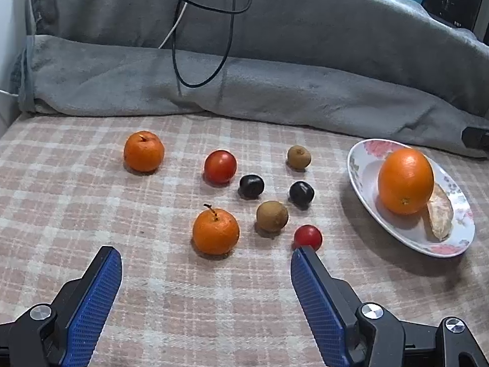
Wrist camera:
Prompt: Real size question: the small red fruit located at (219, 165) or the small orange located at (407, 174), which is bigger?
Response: the small orange

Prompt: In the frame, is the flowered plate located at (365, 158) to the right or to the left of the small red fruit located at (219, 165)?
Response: right

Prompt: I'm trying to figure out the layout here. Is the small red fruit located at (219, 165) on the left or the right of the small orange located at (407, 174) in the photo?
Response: left

